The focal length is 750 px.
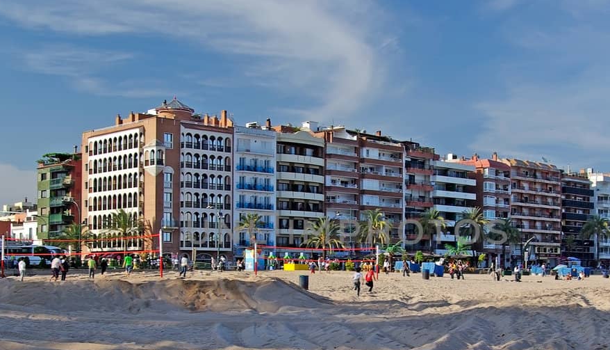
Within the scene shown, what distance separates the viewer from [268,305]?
2797cm

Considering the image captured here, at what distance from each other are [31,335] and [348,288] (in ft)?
82.3

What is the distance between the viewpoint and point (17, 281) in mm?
33915

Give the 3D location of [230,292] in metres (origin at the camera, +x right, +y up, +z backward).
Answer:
(-2.96, -4.68, -29.52)

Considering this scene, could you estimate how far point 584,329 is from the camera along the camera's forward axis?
68.6ft

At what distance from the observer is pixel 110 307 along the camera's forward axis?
90.8 ft

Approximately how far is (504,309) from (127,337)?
1278cm

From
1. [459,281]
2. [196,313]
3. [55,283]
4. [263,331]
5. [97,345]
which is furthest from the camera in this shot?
[459,281]

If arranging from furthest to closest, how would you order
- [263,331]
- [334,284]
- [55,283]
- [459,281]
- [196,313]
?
[459,281]
[334,284]
[55,283]
[196,313]
[263,331]

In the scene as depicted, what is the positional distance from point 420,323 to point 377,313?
169 inches

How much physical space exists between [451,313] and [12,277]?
3344 cm

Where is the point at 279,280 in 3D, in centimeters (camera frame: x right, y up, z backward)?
(-106, -443, -3124)

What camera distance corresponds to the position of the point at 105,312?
26.4 m

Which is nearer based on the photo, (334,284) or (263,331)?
(263,331)

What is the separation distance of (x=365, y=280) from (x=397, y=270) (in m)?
29.3

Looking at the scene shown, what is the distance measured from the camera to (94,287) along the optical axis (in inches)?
1199

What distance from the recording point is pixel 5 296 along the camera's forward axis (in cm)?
2843

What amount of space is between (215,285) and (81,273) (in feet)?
97.9

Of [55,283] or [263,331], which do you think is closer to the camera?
[263,331]

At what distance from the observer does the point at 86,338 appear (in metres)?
18.1

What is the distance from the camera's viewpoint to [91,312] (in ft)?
86.1

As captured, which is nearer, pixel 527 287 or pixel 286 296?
pixel 286 296

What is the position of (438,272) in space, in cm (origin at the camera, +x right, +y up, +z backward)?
(1204, -881, -6643)
